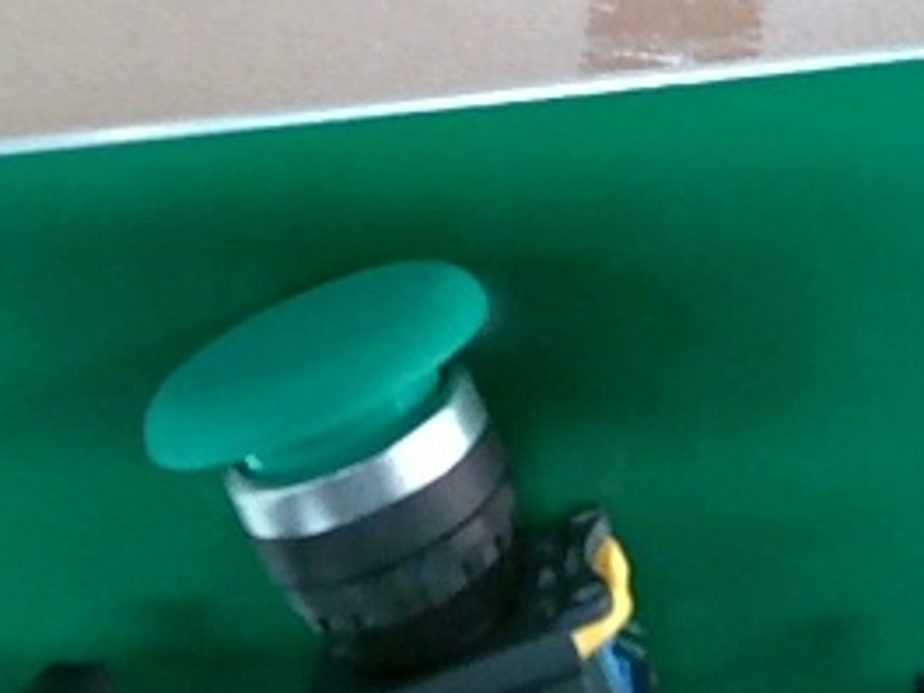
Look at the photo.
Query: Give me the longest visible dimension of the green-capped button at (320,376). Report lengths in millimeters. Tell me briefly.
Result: I'd say 43 mm.
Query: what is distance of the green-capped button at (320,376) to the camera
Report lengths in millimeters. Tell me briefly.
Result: That's 155 mm.
